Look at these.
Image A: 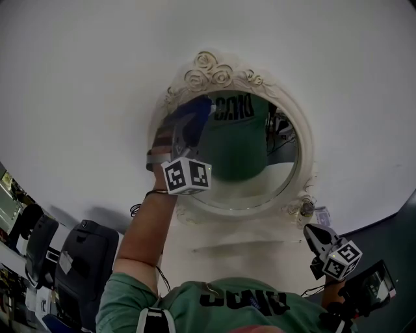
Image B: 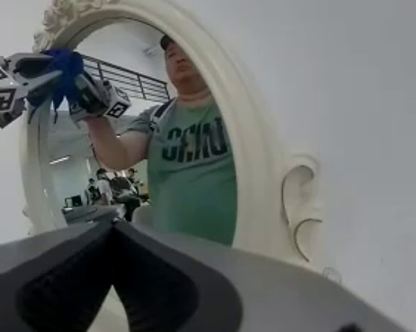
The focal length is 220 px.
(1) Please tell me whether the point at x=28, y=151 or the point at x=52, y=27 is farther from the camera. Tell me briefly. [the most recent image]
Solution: That would be the point at x=28, y=151.
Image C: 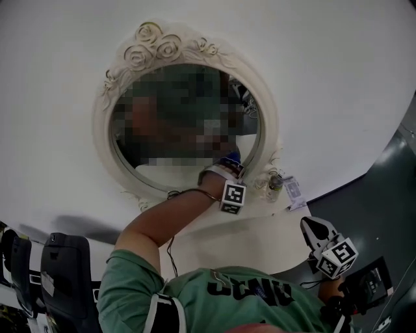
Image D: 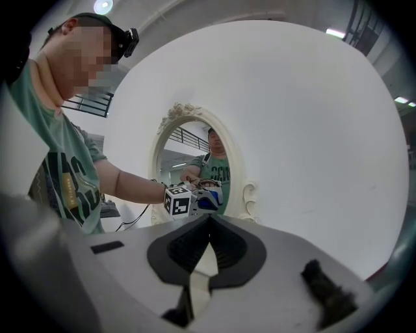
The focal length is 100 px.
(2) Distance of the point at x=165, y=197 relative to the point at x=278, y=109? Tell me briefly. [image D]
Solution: Approximately 49.3 centimetres.
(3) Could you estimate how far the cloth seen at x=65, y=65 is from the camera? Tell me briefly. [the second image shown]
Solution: Roughly 35.5 centimetres from the viewpoint.
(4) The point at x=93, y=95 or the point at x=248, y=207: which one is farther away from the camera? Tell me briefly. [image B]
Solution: The point at x=93, y=95 is further.
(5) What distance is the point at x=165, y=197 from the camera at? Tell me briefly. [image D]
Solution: Estimated at 28.4 centimetres.
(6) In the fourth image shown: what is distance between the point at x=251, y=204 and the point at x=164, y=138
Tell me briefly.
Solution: About 55.5 centimetres apart.
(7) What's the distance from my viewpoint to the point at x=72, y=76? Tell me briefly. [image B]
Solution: Estimated at 37.9 centimetres.
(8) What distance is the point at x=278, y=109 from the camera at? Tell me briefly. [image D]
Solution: It's about 28.2 centimetres away.
